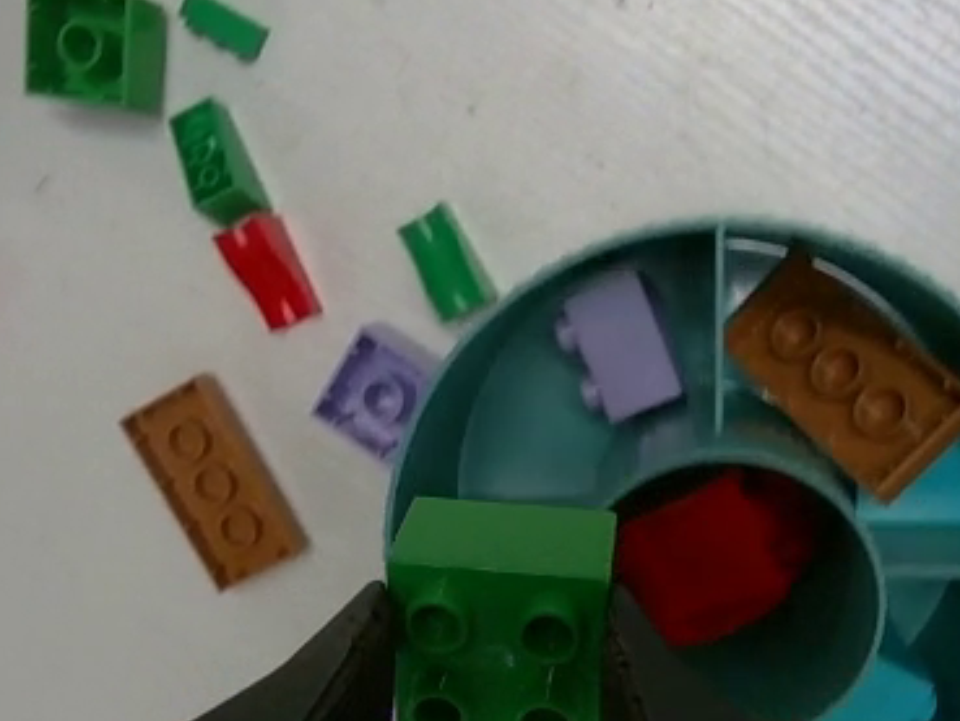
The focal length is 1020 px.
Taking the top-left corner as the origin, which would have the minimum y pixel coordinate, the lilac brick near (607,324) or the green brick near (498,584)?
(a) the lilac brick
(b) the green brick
a
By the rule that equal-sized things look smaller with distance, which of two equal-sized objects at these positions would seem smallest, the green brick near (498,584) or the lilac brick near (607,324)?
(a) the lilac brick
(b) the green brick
a
